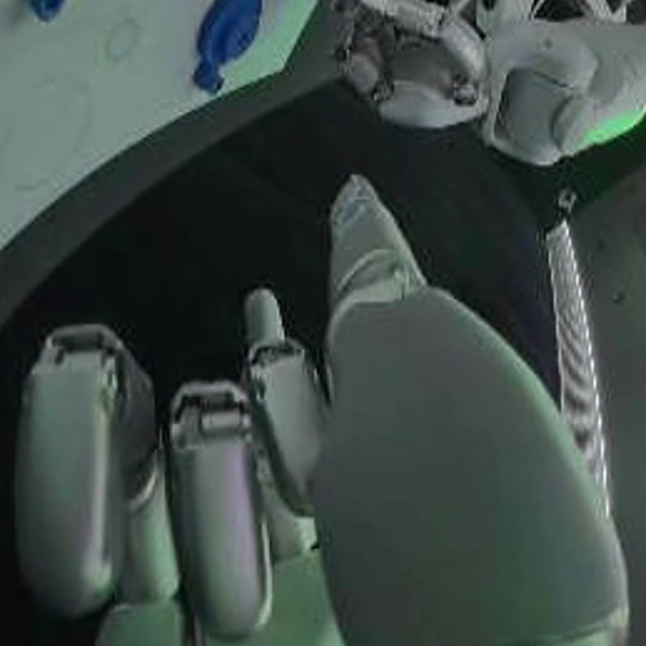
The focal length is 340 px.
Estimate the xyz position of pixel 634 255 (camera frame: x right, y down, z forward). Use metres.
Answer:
(2.035, -0.401, 1.600)

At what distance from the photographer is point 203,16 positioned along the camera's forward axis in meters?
0.205

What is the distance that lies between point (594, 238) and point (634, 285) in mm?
661

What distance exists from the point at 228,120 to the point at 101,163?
0.711 feet

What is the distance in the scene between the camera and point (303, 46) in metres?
0.409

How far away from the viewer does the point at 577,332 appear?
5.643 ft

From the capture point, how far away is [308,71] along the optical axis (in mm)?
493

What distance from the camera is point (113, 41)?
0.153 meters

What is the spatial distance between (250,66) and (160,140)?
0.371 feet

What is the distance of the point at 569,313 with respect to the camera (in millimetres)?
1863

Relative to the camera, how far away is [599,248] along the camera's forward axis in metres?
1.930

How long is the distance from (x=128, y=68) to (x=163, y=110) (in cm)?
7.0

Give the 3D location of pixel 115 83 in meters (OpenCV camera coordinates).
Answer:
(-0.138, -0.125, 0.180)

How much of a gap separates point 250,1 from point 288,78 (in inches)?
9.90

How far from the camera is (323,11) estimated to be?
0.367 metres

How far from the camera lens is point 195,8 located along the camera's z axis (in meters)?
0.192

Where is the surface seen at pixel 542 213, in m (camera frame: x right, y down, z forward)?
(1.925, -0.819, 2.532)
